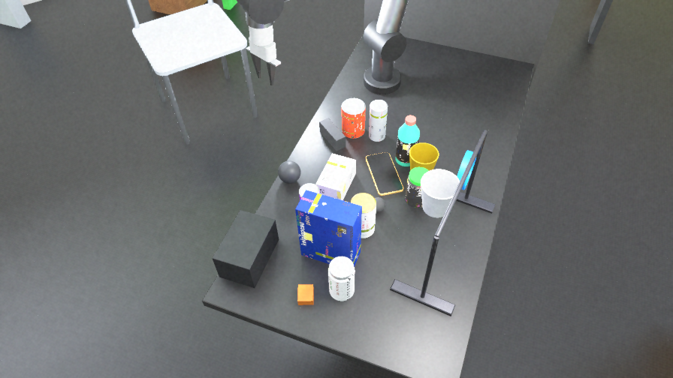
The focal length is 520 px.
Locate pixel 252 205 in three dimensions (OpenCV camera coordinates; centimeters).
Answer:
(-38.3, 7.4, 235.9)

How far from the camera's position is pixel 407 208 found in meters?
1.453

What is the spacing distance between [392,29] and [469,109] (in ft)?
1.218

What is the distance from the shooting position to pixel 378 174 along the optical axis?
1526 millimetres

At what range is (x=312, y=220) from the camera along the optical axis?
1213mm

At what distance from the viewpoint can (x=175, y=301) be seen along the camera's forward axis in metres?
2.058

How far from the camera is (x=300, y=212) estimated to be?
3.962ft

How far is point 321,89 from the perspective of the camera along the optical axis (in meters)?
2.866

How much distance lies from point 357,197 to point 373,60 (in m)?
0.596

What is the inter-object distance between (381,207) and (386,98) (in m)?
0.490

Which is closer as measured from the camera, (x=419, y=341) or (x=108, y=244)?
(x=419, y=341)

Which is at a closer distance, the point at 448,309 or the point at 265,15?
the point at 448,309

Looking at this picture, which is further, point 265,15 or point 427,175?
point 265,15

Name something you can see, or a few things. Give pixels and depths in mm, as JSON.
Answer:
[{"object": "can", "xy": [353, 118], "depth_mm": 1561}, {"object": "phone", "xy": [384, 174], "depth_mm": 1525}, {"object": "jar", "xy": [414, 187], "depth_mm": 1384}, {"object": "cup", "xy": [423, 156], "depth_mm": 1514}]

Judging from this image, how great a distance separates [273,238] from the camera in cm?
134.3

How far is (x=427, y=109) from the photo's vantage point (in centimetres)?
171.3

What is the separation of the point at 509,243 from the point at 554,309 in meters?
0.326

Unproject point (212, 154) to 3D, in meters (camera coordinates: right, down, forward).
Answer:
(-0.619, -0.174, 2.567)
